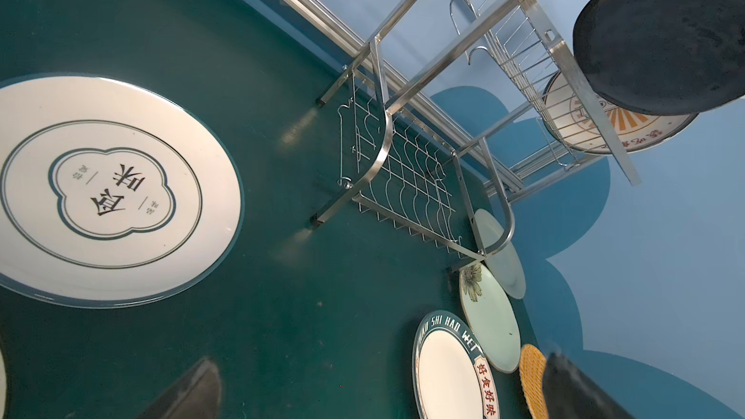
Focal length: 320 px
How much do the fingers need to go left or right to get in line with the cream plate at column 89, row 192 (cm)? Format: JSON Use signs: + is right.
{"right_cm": -23.3}
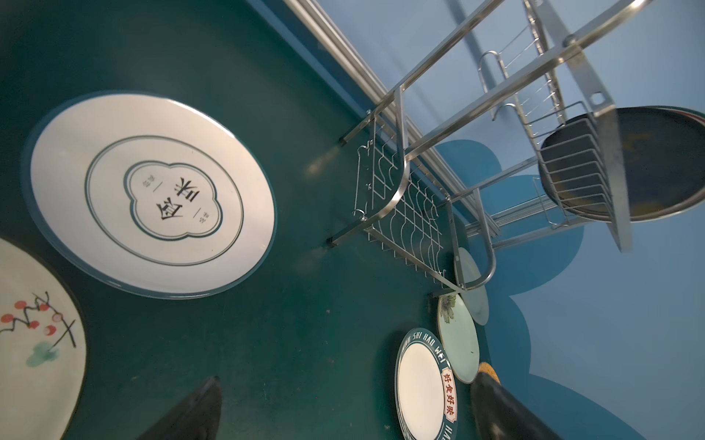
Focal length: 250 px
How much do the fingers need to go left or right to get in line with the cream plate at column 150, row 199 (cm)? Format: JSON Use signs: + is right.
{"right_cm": -18.4}
